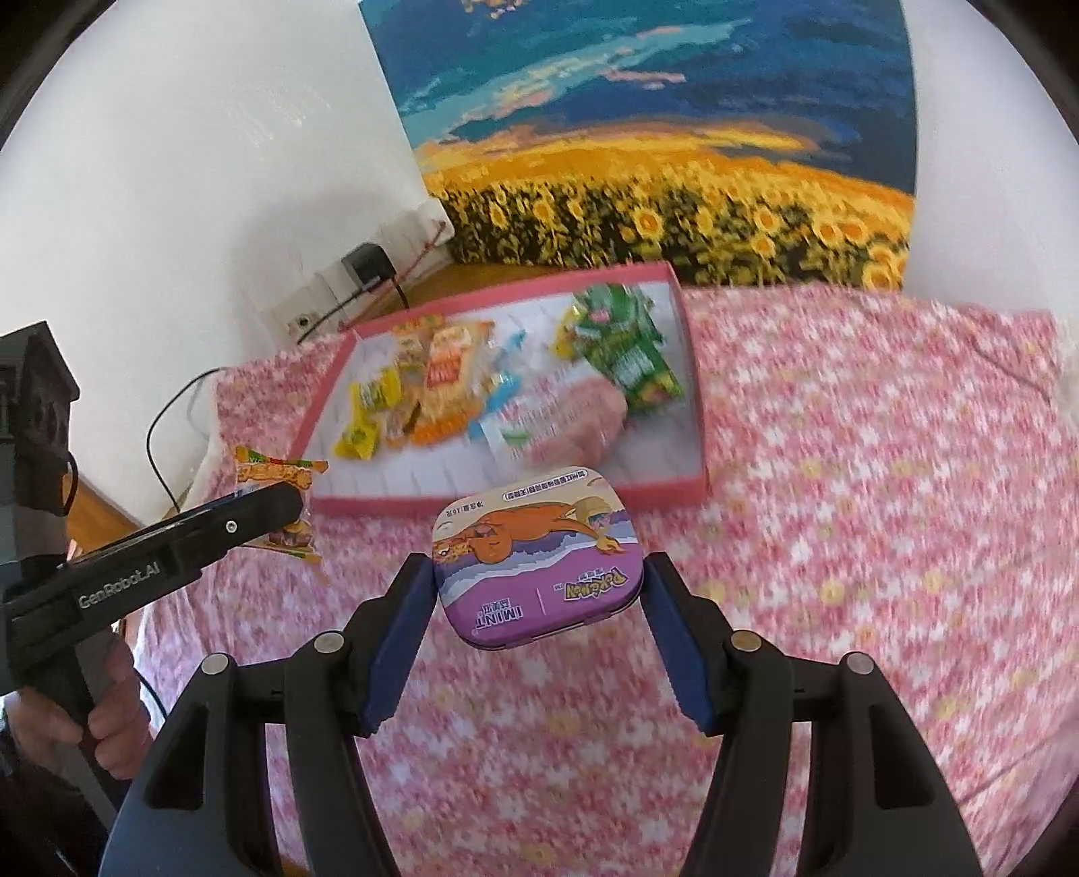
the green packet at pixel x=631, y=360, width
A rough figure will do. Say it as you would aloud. Twenty-nine millimetres.
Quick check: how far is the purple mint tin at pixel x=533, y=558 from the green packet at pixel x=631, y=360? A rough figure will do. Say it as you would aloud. One hundred thirty-four millimetres.
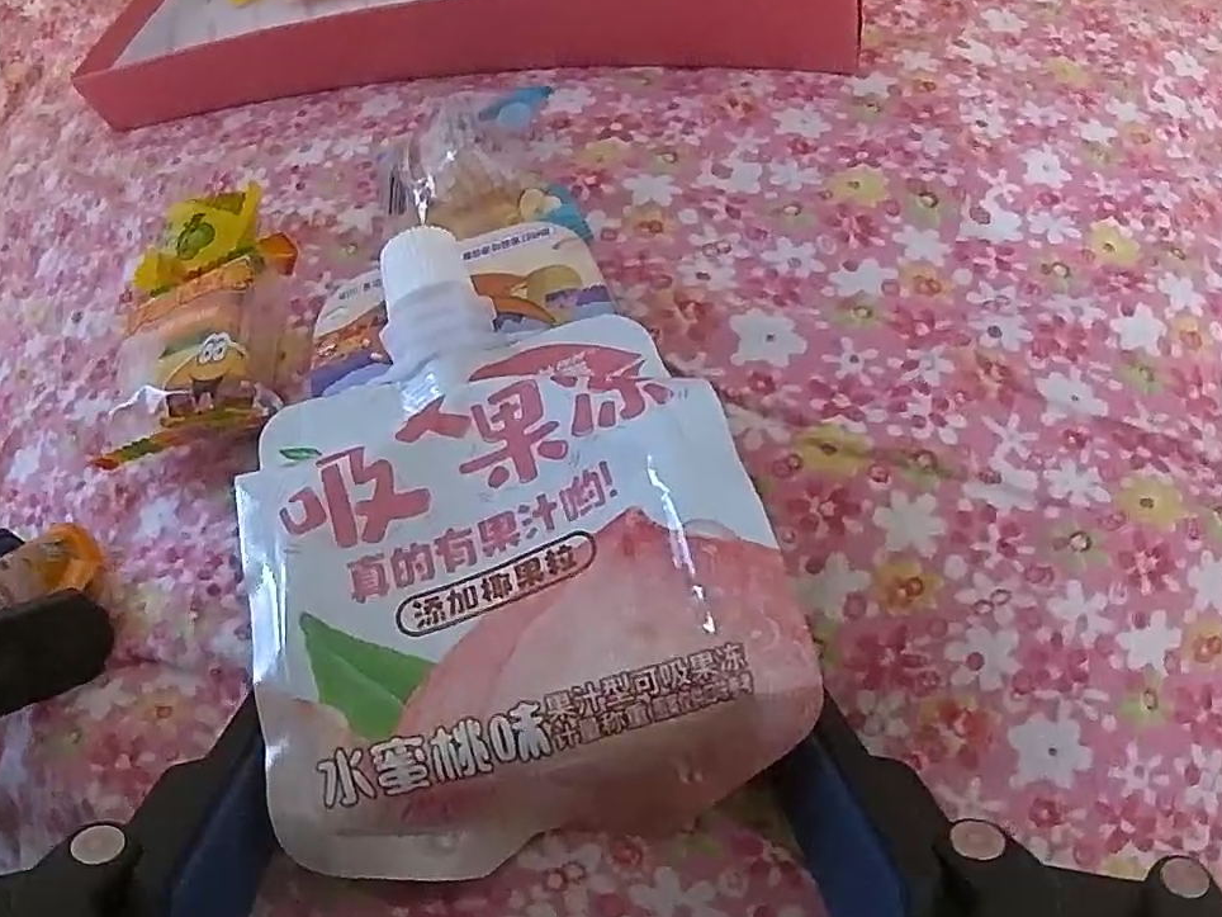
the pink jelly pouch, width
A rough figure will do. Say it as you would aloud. Sixty-eight millimetres.
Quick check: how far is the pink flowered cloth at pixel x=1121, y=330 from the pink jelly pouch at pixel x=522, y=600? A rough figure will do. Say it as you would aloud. One hundred twenty-nine millimetres.
